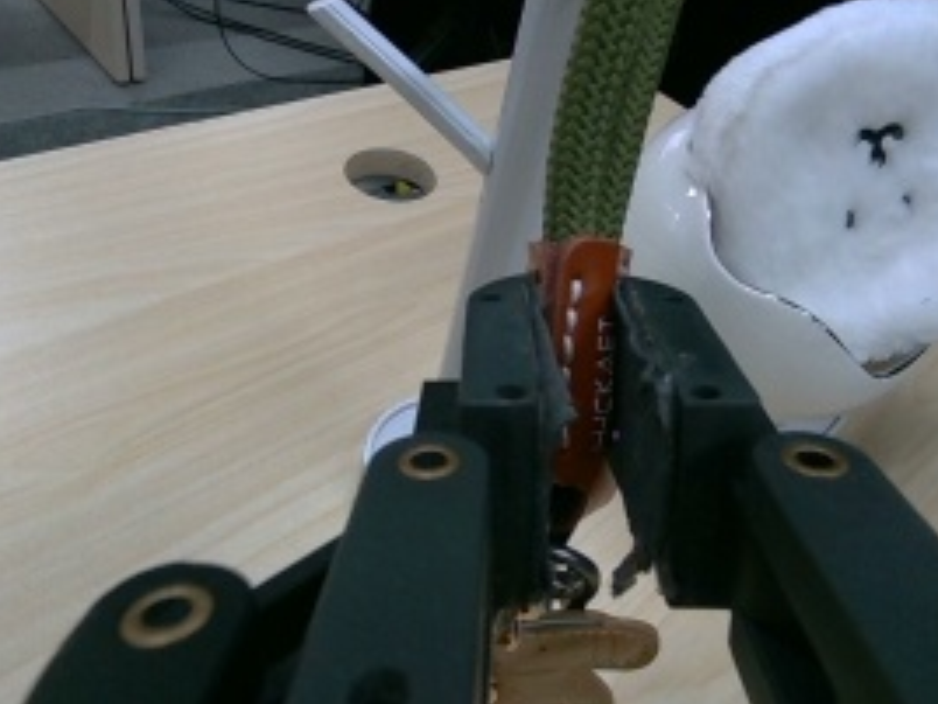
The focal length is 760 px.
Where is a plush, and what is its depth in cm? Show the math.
Position in the image: (873, 138)
Opposite edges: (831, 9), (932, 341)
Apparent size = sqrt((932 - 831)^2 + (341 - 9)^2) = 347 px
Physical size ≈ 12.3 cm
Distance from the camera = focal length * physical size / apparent size = 760 * 12.3 / 347 = 26.9 cm
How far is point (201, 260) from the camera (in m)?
0.322
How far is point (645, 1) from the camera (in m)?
0.093
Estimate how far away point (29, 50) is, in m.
1.514
